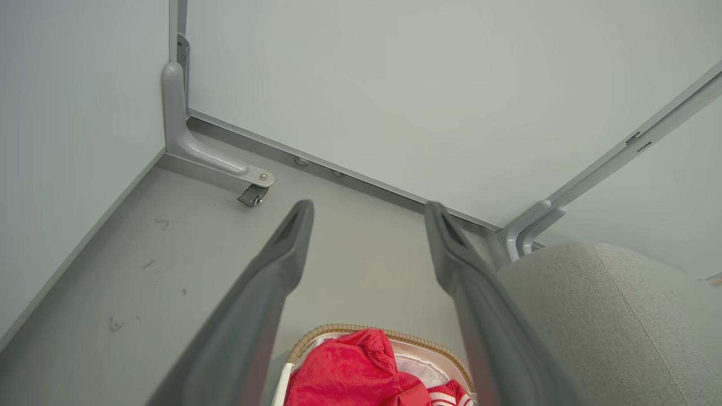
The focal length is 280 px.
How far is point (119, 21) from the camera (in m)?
0.288
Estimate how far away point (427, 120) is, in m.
0.617
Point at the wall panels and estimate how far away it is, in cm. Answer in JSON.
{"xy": [394, 84], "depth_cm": 56.0}
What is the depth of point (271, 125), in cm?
63.4
